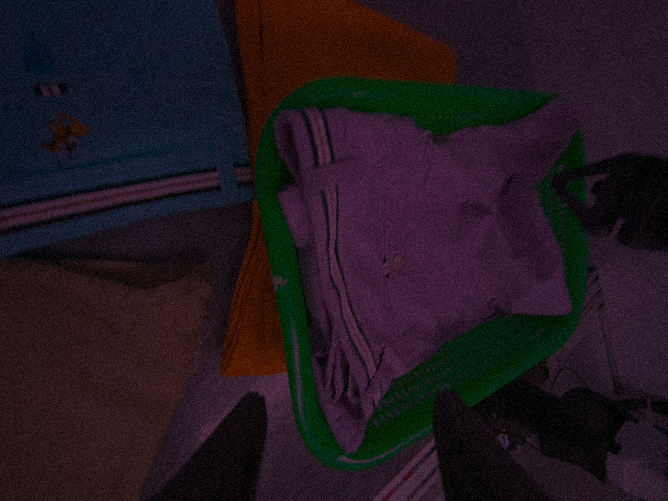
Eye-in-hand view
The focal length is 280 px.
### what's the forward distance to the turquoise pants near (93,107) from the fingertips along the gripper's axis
0.164 metres

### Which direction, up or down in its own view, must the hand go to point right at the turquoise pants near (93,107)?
Up

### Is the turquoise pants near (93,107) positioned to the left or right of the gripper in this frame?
Left

